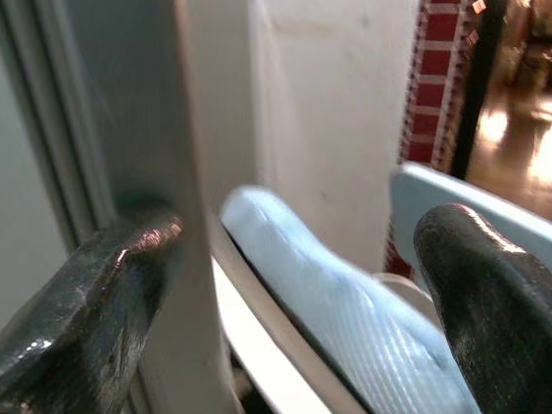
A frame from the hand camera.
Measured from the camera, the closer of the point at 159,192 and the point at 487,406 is the point at 487,406.
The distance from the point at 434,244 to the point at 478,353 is 1.0 in.
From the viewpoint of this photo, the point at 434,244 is 3.7 in away.
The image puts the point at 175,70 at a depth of 3.4 in.
